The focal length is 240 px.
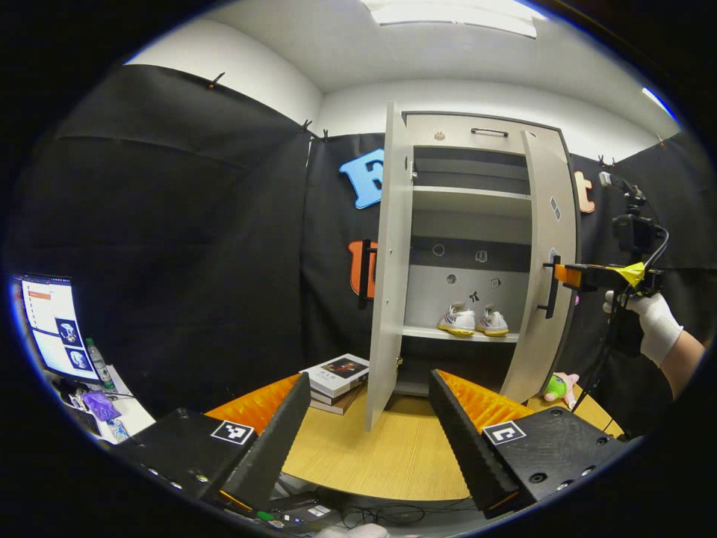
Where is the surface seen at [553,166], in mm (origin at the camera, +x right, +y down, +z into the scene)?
(482, -300, 396)

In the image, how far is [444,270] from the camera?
2.536 ft

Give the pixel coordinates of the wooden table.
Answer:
(379, 456)

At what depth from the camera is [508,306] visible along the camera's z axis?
0.71m

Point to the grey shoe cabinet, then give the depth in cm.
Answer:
[469, 202], 61.7 cm

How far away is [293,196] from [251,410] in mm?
1070

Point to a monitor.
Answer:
[54, 325]

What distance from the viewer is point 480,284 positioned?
0.74 metres

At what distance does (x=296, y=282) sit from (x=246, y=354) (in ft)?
1.44

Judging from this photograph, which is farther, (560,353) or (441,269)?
(441,269)

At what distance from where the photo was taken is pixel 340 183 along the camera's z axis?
3.575ft

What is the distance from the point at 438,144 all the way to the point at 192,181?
781 mm

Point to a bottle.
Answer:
(99, 362)

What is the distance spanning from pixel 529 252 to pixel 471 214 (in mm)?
264

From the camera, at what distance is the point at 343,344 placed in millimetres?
1083

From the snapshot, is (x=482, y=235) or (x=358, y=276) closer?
(x=482, y=235)

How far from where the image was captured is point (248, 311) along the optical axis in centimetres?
86.8

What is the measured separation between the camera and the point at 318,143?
1101 millimetres

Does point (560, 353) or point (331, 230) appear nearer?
point (560, 353)

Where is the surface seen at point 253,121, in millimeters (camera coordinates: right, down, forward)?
(-452, -691, 744)

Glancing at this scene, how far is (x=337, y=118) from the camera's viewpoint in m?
1.43
